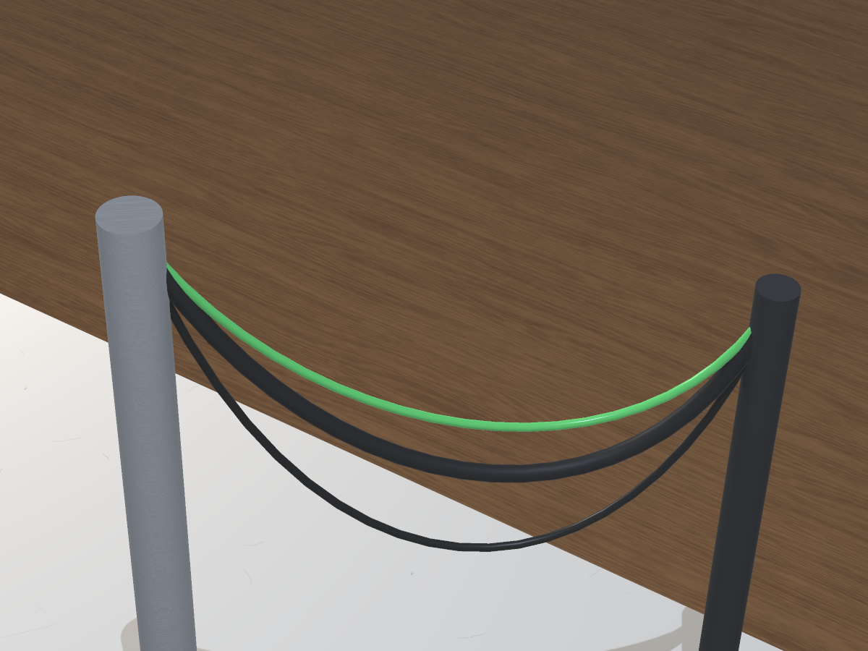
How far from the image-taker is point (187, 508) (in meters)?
1.05

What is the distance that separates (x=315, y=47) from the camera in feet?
10.06

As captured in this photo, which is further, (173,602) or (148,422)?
(173,602)

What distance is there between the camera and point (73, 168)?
9.184 ft

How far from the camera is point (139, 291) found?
0.70m

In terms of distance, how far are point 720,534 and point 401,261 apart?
5.997 ft

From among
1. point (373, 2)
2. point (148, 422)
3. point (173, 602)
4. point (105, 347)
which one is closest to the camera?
point (148, 422)

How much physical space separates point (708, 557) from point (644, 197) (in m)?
0.70

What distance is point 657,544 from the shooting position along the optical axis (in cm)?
224.7

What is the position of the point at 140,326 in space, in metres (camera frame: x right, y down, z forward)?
(-0.105, 0.000, 0.714)

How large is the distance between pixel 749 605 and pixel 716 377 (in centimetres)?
144.4

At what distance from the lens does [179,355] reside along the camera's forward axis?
248.6cm

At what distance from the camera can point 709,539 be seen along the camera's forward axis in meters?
2.25

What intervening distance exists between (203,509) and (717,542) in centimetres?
32.2

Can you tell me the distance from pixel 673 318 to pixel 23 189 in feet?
2.99

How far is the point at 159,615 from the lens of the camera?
0.81 m

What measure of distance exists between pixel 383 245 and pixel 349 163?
19.9 cm

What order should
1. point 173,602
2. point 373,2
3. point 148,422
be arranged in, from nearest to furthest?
point 148,422 < point 173,602 < point 373,2

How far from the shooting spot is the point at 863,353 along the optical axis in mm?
2519

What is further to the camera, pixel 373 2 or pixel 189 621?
pixel 373 2

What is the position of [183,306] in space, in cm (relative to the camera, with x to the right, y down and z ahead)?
(-9.0, -0.7, 72.1)

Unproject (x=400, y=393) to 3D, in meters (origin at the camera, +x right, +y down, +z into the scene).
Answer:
(-0.041, 0.083, 2.439)
